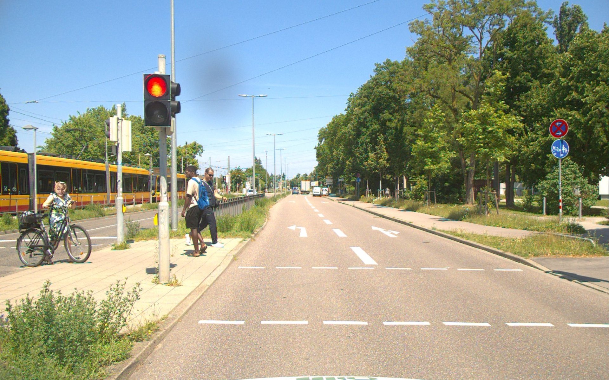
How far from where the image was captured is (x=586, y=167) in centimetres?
2864

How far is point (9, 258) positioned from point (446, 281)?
32.3ft

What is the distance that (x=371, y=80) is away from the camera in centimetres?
6268

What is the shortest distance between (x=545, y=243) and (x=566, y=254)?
122cm

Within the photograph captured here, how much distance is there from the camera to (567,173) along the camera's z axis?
26552 mm

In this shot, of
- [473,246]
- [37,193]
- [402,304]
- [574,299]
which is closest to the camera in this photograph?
[402,304]

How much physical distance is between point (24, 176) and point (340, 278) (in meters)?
24.3

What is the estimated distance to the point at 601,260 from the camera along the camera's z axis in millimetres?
10330

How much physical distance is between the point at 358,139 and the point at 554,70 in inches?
1566

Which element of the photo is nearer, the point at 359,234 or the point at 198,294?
the point at 198,294

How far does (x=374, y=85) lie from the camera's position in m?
63.6

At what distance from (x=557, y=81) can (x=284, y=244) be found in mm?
24979

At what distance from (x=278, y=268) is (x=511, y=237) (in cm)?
794

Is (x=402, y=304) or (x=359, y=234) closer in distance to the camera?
(x=402, y=304)

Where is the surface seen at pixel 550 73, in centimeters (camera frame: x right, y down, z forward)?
(1747, -788, 3715)

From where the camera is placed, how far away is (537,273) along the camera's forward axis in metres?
9.43

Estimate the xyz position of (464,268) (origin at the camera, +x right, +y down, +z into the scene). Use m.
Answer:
(2.99, 1.50, 9.90)

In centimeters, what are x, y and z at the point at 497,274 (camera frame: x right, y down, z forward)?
(335, 150, 914)

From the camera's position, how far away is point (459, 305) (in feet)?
21.8

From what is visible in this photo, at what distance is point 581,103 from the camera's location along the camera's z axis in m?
30.0

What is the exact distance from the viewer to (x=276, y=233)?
17.1 metres

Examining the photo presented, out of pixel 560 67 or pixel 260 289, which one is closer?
pixel 260 289

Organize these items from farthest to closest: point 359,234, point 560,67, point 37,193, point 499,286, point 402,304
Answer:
point 560,67
point 37,193
point 359,234
point 499,286
point 402,304
